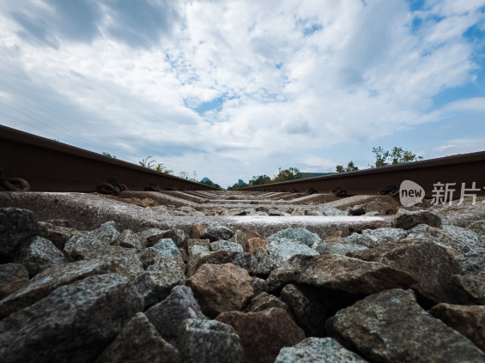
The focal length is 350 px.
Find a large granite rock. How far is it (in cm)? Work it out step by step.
Position in the image: (338, 274)
Edge pixels: (271, 272), (414, 279)
Size in the image = sqrt((414 - 271)^2 + (279 - 272)^2) = 143 px
Physical size ≈ 10.0 cm
Distance = focal length * physical size / size in the image = 350 * 10.0 / 143 = 24.5 cm
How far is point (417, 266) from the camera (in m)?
0.261
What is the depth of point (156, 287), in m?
0.261
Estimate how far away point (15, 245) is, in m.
0.296
